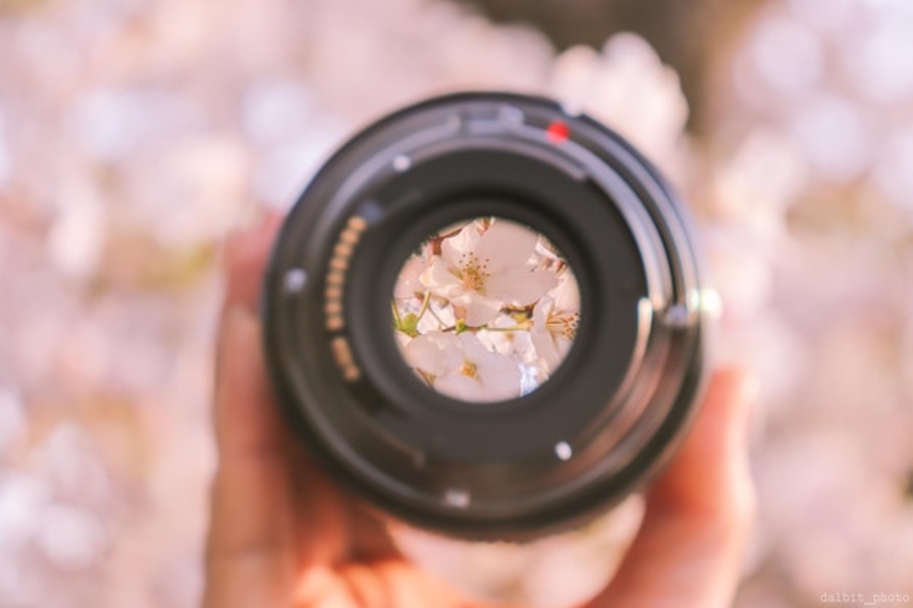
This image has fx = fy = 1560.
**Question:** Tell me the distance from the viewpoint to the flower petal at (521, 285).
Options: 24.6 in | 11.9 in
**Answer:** 11.9 in

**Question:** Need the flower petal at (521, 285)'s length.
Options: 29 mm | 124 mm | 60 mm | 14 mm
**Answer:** 14 mm

